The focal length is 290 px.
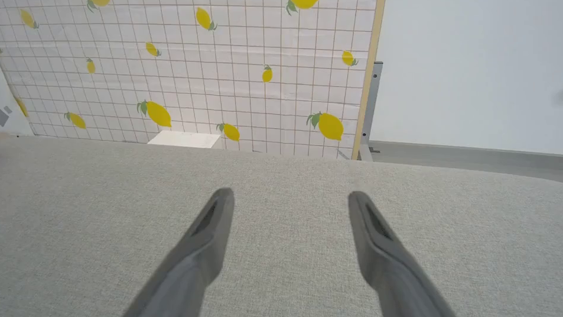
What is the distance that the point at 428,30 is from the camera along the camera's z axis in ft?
2.805

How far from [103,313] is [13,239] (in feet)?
0.504

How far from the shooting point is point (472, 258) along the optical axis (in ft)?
0.912

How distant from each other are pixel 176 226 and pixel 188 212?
2.4 centimetres

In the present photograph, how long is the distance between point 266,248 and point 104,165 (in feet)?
0.906

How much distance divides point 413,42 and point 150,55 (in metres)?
0.773

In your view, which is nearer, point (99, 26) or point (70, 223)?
point (70, 223)

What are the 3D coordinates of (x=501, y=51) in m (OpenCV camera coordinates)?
(0.641, -0.312, 0.850)

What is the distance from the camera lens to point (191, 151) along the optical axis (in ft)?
1.441

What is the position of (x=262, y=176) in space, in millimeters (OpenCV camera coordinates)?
(-25, 24, 385)

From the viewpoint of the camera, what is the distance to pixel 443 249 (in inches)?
11.30

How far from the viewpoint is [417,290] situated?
0.223 ft

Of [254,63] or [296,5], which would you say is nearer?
[296,5]

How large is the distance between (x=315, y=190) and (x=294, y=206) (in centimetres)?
4.1

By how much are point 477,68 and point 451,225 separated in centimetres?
77.6

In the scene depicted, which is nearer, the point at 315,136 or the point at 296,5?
the point at 296,5

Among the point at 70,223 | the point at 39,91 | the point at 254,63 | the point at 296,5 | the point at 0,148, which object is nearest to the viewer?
the point at 70,223

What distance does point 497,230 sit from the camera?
0.312 meters

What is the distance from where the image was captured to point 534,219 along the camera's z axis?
33.2cm

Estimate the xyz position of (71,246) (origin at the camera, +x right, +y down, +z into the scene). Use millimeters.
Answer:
(-205, 86, 274)

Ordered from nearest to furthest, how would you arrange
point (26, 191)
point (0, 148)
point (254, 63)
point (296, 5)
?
1. point (26, 191)
2. point (0, 148)
3. point (296, 5)
4. point (254, 63)

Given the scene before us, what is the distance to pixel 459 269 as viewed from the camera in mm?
265

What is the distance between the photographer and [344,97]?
0.822 metres
